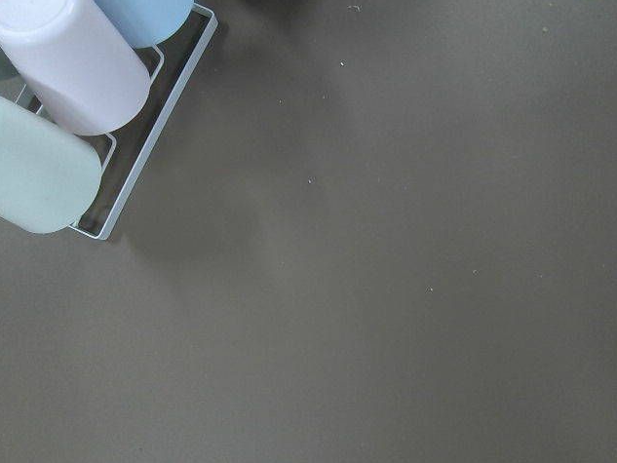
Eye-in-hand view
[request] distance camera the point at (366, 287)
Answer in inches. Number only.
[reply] 14.7
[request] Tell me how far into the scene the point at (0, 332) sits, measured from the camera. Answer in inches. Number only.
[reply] 15.1
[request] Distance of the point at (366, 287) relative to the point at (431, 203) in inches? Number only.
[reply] 3.5
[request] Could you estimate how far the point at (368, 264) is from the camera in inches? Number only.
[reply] 14.8
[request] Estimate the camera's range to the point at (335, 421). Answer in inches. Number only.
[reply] 14.3
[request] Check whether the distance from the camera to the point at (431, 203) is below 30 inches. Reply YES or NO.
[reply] YES.
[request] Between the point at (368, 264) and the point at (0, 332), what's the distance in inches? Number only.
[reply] 12.5
